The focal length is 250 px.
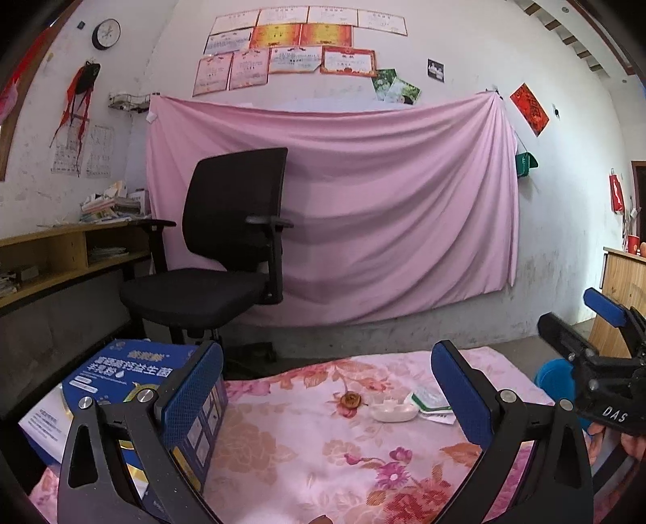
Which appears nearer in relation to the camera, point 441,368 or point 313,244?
point 441,368

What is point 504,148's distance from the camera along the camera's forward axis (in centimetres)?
93.0

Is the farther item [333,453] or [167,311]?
[167,311]

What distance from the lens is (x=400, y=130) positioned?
926mm

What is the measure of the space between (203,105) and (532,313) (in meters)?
2.234

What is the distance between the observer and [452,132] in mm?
942

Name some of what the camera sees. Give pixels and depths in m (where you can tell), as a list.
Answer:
- pink sheet [363,209]: 0.994 m
- floral cloth [290,455]: 0.166 m
- crumpled white scrap [393,410]: 0.241 m
- black office chair [218,249]: 0.905 m
- blue printed box [133,387]
- wooden cabinet [622,290]

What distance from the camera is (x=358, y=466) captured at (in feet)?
0.506

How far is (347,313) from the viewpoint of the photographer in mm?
1081

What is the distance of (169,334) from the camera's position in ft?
3.598

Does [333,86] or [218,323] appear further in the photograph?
[333,86]

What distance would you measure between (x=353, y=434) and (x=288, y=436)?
0.204 feet

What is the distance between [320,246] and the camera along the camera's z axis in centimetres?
102.7

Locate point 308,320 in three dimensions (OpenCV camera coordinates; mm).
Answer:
(-71, 215, 1082)

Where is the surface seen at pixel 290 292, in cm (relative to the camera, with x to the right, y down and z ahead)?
(-14.6, 8.9, 105.0)

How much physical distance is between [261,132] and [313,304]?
0.777 metres

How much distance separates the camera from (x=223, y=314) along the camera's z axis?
0.523 meters

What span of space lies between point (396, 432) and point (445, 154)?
114.2 cm
